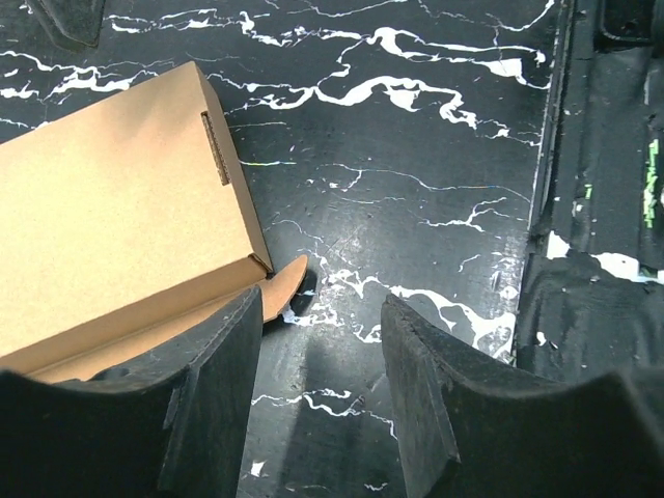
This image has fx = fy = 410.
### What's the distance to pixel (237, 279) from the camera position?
7.9 inches

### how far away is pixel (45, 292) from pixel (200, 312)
2.9 inches

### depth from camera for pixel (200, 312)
8.4 inches

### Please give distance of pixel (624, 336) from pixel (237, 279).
7.1 inches

